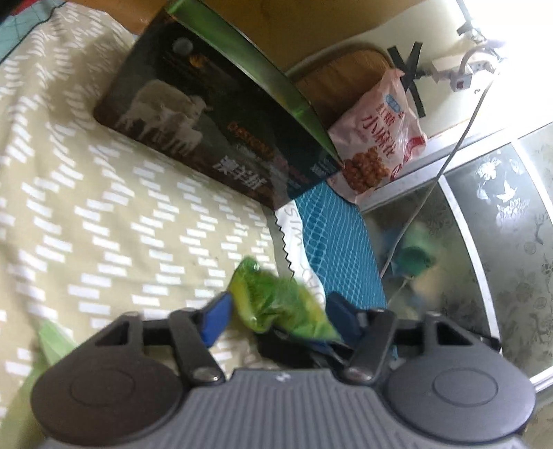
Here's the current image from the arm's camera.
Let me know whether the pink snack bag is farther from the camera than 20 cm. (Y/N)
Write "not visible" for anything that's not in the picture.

Y

